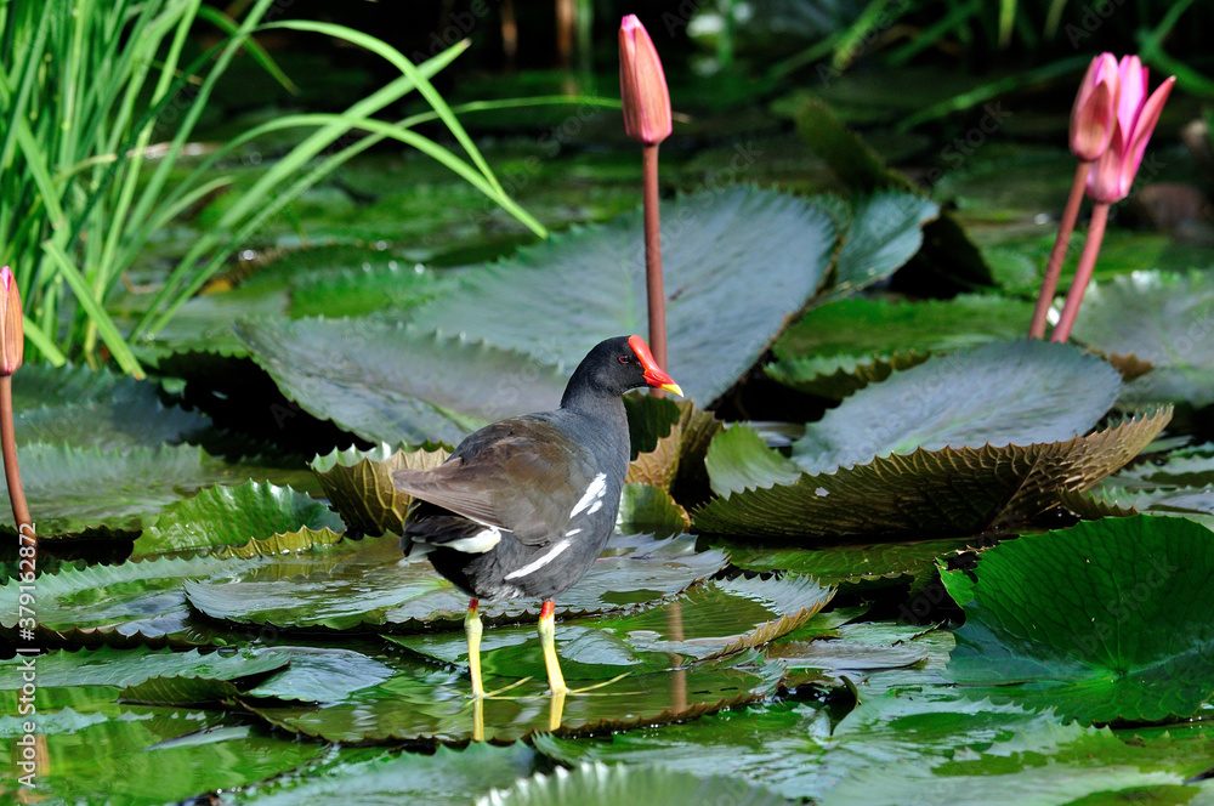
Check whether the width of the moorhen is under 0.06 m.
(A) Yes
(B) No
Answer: B
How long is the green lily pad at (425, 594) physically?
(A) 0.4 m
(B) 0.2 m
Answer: A
